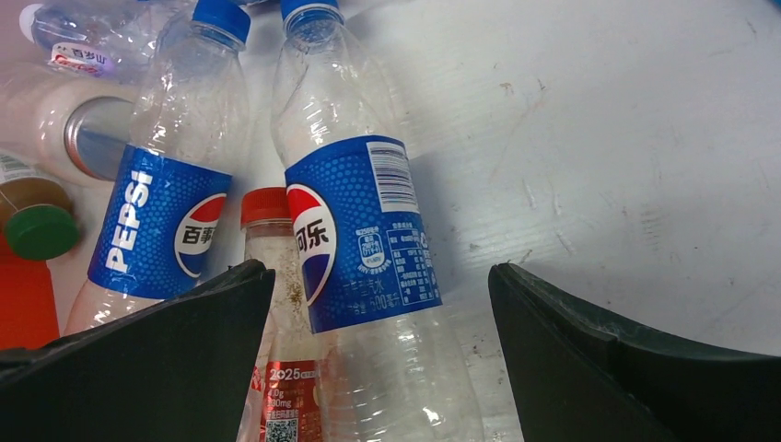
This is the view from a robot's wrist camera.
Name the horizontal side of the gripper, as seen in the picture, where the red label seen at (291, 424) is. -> Left
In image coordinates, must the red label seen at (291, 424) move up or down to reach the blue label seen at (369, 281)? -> Up
